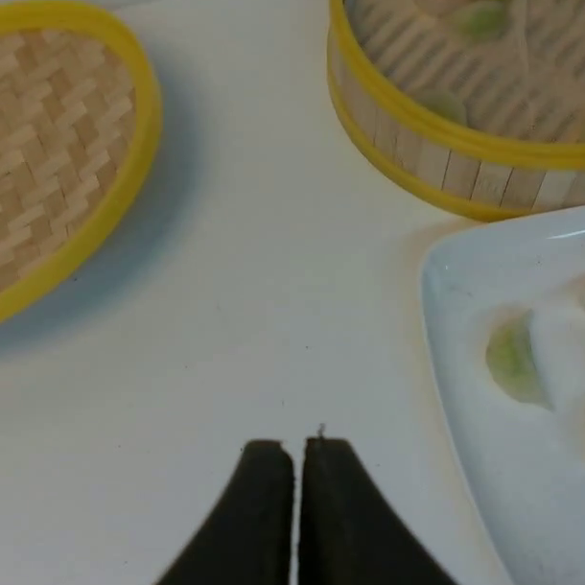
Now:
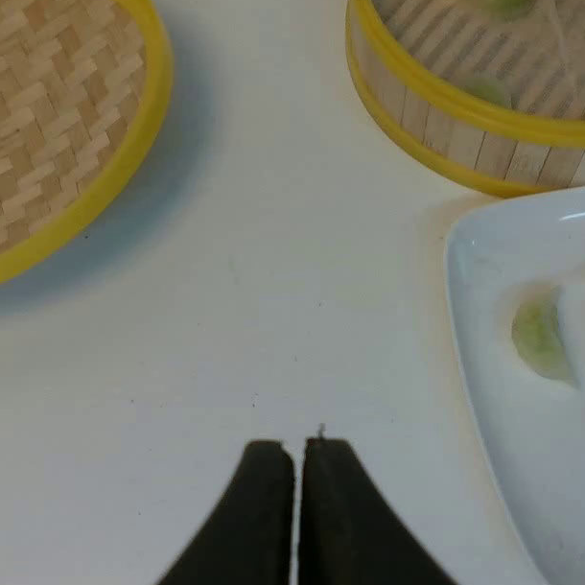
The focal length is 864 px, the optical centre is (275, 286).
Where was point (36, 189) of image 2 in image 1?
[24, 229]
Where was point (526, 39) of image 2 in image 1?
[495, 72]
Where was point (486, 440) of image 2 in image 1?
[465, 463]
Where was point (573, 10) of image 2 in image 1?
[546, 36]
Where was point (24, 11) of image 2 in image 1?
[15, 54]
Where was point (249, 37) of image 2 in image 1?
[229, 74]
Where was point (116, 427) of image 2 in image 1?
[106, 459]
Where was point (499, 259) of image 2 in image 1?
[474, 285]
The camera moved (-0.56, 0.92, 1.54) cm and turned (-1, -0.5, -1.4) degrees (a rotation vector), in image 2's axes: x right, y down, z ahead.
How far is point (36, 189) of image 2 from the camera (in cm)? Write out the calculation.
Same point in image 1: (24, 229)
Lens distortion: small
Corrected for the turn = (24, 229) rotated by (1, 0.5, 1.4) degrees = (33, 208)
Parallax in y = 208 - 189 = 19 px
Pixels from centre = 208 - 286 = -78 px
Depth = (focal length * move down - pixels from centre * move ahead) / parallax = (864 * 0.92 - (-78) * 1.54) / 19 = (794.88 - (-120.12)) / 19 = 915 / 19 = 48.2 cm
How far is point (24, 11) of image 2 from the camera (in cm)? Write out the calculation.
Same point in image 1: (15, 54)
Lens distortion: small
Corrected for the turn = (15, 54) rotated by (1, 0.5, 1.4) degrees = (28, 32)
Parallax in y = 32 - 11 = 21 px
Pixels from centre = 32 - 286 = -254 px
Depth = (focal length * move down - pixels from centre * move ahead) / parallax = (864 * 0.92 - (-254) * 1.54) / 21 = (794.88 - (-391.16)) / 21 = 1186.04 / 21 = 56.5 cm
